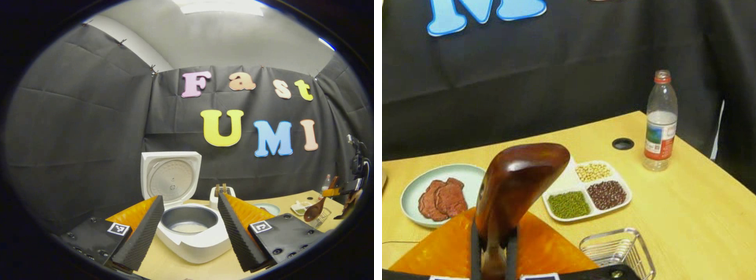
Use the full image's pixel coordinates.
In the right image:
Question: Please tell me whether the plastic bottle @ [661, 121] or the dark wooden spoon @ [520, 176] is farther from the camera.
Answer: The plastic bottle is the more distant one.

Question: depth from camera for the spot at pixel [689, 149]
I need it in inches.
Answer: Roughly 23.4 inches from the viewpoint.

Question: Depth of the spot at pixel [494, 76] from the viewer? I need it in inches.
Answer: Close to 27.1 inches.

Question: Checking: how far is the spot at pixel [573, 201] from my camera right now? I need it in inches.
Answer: Its depth is about 19.0 inches.

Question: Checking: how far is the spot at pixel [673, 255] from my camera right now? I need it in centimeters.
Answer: The camera is 34.9 centimeters from the spot at pixel [673, 255].

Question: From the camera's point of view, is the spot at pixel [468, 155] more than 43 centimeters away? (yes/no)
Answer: Yes

